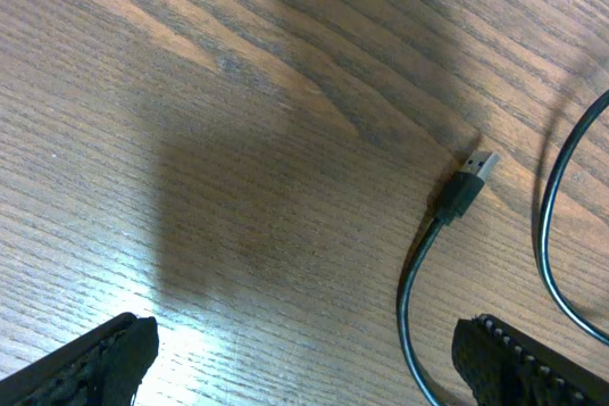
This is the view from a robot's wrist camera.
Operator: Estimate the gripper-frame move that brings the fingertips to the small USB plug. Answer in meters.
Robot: Right 0.067 metres, up 0.013 metres, forward 0.071 metres.
